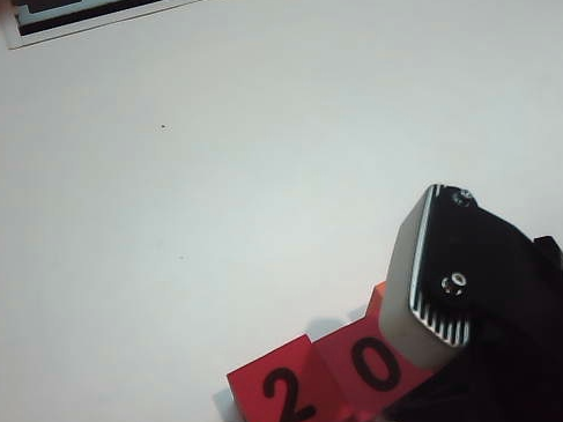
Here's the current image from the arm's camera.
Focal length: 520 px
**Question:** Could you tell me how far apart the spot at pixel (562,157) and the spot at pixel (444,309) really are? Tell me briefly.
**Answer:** My estimate is 32.9 centimeters.

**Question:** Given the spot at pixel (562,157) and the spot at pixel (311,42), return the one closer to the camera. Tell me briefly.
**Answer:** The spot at pixel (562,157).

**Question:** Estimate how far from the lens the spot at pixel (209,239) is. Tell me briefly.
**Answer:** Somewhere near 39.1 centimeters.

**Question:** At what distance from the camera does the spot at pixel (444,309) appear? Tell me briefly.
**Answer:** The camera is 16.7 centimeters from the spot at pixel (444,309).

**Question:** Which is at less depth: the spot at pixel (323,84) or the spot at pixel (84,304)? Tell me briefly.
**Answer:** I'd say the spot at pixel (84,304).

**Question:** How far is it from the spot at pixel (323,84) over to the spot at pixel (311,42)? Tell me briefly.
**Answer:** I get 6.0 centimeters.

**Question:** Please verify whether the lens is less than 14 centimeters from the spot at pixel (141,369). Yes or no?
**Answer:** no

